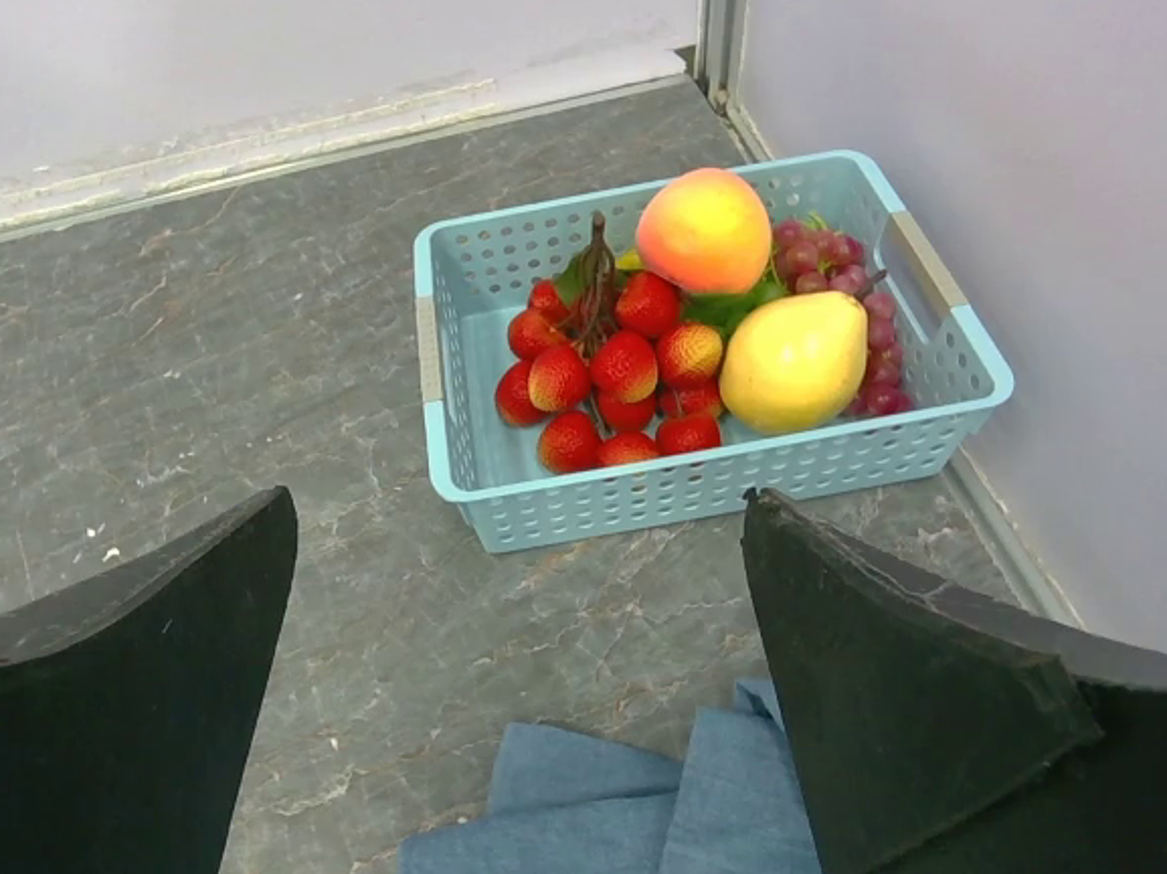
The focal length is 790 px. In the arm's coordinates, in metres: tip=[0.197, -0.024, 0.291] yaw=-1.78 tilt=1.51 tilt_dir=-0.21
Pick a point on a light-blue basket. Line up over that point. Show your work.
Light-blue basket: pixel (478, 264)
Spot straight below the gripper: (599, 780)
Gap right in the picture ≈ -0.060 m
Gap up in the picture ≈ 0.317 m
Picture right, in the arm's axes = (cos(yaw), sin(yaw)) = (cos(-1.78), sin(-1.78)) = (-0.208, -0.978)
Picture up, in the arm's axes = (-sin(yaw), cos(yaw)) = (0.978, -0.208)
Move = gap right × picture right + gap up × picture up = -0.060 × (-0.208, -0.978) + 0.317 × (0.978, -0.208) = (0.323, -0.007) m
Goal = tip + move = (0.197, -0.024) + (0.323, -0.007) = (0.520, -0.031) m
Distance to move = √(0.323² + (-0.007)²) = 0.323 m
Already lined up (within 0.02 m)? 0.323 ≥ 0.02, so no
